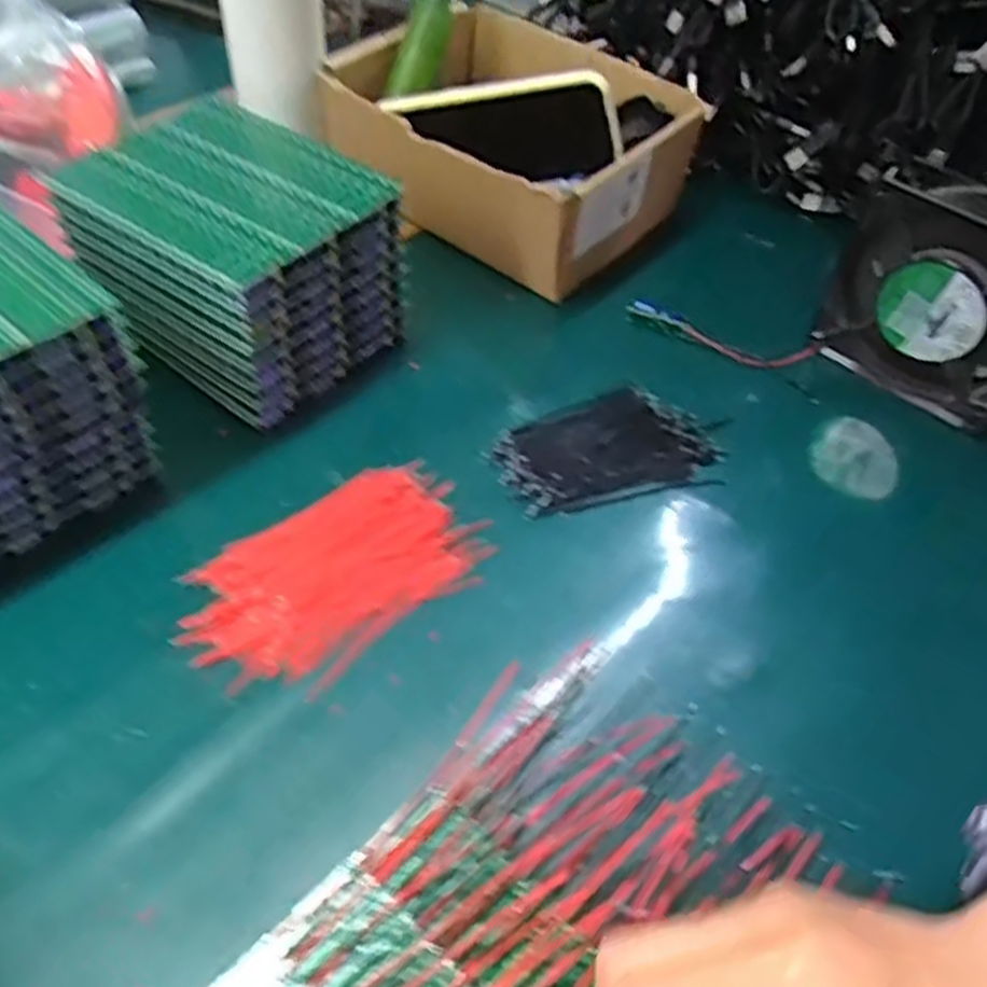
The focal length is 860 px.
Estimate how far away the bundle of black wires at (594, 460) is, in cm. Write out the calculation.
Endpoints: (502, 473), (724, 421)
True span: about 12.9 cm
Span in the image = sqrt((724 - 502)^2 + (473 - 421)^2) = 228 px
Depth = focal length * true span / span in the image = 860 * 12.9 / 228 = 48.7 cm
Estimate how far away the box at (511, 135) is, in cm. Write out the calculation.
Endpoints: (331, 54), (664, 222)
True span: about 26.6 cm
Span in the image = sqrt((664 - 331)^2 + (222 - 54)^2) = 373 px
Depth = focal length * true span / span in the image = 860 * 26.6 / 373 = 61.3 cm
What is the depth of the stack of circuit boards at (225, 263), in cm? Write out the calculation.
Endpoints: (153, 124), (332, 386)
True span: about 18.3 cm
Span in the image = sqrt((332 - 153)^2 + (386 - 124)^2) = 317 px
Depth = focal length * true span / span in the image = 860 * 18.3 / 317 = 49.6 cm
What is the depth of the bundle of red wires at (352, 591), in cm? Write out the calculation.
Endpoints: (193, 664), (450, 487)
True span: about 15.1 cm
Span in the image = sqrt((450 - 193)^2 + (664 - 487)^2) = 312 px
Depth = focal length * true span / span in the image = 860 * 15.1 / 312 = 41.6 cm
